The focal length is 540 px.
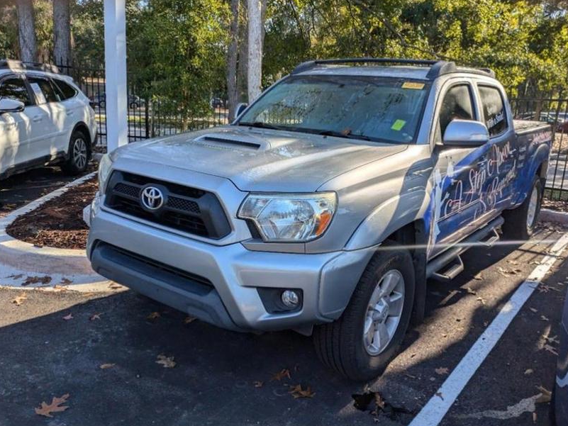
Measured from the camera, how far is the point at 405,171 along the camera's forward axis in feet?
11.4

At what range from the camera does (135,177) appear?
11.2 feet

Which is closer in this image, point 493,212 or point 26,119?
point 493,212

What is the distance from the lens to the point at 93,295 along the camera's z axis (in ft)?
15.2

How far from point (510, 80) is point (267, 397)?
1067 centimetres

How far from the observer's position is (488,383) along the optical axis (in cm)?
355

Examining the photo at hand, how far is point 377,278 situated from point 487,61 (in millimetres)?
9659

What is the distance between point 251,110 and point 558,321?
10.4 feet

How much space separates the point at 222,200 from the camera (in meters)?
2.94

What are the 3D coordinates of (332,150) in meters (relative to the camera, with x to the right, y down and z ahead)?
(0.31, -0.41, 3.53)

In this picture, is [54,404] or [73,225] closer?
[54,404]

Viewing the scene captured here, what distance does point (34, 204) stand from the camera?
670cm

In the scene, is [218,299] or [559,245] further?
[559,245]

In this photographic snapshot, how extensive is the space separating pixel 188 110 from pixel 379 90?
6.90m

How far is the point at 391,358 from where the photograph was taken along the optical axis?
3.63 meters

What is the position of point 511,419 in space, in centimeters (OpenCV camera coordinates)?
(133, 121, 315)

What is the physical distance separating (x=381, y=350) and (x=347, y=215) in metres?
1.06

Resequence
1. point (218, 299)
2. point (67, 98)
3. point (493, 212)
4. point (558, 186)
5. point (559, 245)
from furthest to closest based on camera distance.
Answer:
point (558, 186) → point (67, 98) → point (559, 245) → point (493, 212) → point (218, 299)

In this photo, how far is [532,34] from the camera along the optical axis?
1976cm

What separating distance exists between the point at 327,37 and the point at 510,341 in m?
9.38

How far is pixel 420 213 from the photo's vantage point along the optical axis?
3.60 m

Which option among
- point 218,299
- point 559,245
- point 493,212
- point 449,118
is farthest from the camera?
point 559,245

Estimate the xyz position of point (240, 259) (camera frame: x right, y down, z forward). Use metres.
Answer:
(-0.23, 0.24, 2.89)
